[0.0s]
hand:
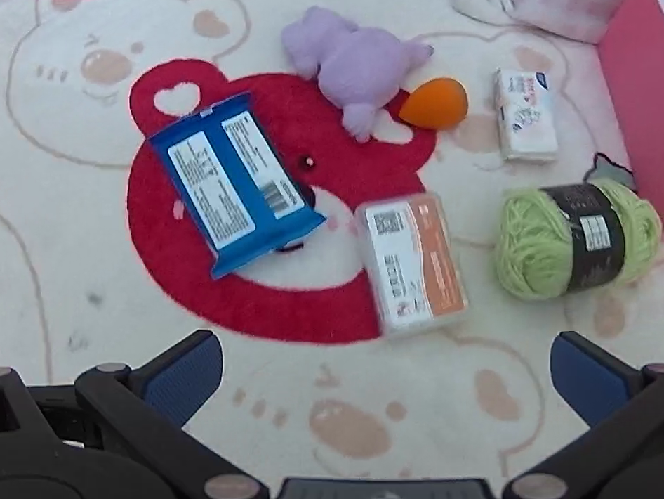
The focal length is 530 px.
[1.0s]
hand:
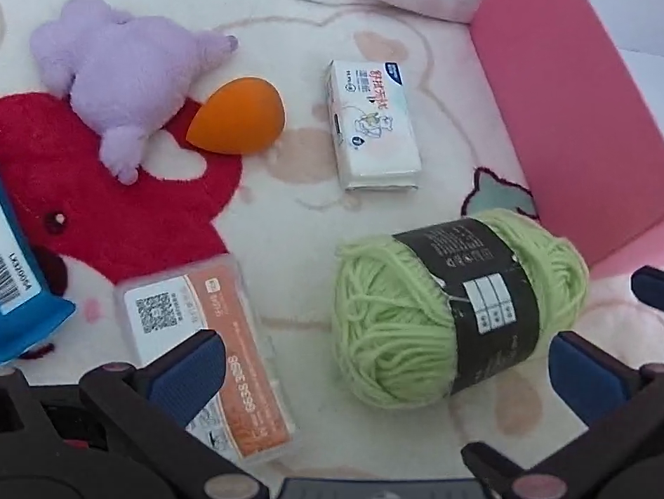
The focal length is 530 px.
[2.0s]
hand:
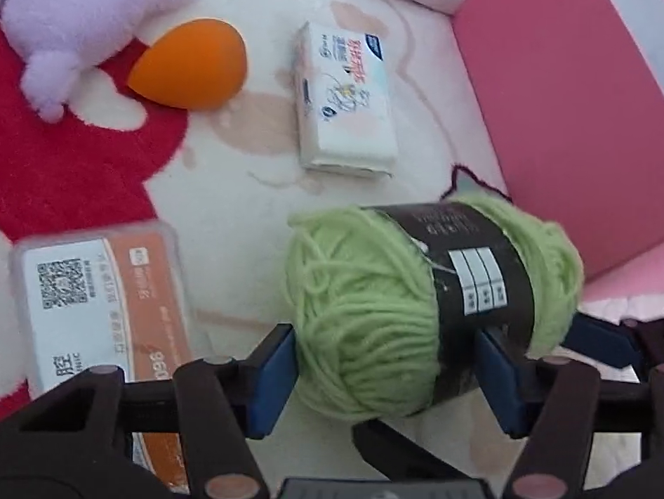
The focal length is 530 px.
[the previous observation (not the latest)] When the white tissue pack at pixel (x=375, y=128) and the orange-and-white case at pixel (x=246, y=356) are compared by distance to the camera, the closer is the orange-and-white case.
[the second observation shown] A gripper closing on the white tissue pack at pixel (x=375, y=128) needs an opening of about 4.5 centimetres.
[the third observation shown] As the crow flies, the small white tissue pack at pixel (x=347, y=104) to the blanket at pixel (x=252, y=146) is 4.9 centimetres.
